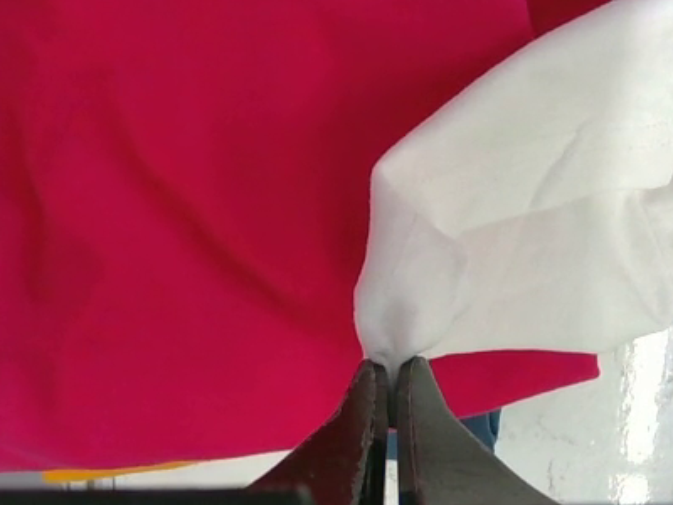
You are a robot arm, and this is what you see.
In camera coordinates, point (x=514, y=159) has a depth of 188 millimetres.
Given point (x=493, y=428) and point (x=441, y=170), the farther one from the lens is point (x=493, y=428).
The distance between the camera and point (x=251, y=150) comes out to 202 millimetres.
From the lens, point (x=100, y=371) is about 215 millimetres away.
The actual distance between point (x=480, y=428) and point (x=514, y=159) is close to 139 millimetres.
The camera depth at point (x=480, y=428) is 280 millimetres.
The 3D distance between point (x=100, y=371) and point (x=493, y=428) comes to 173 millimetres.
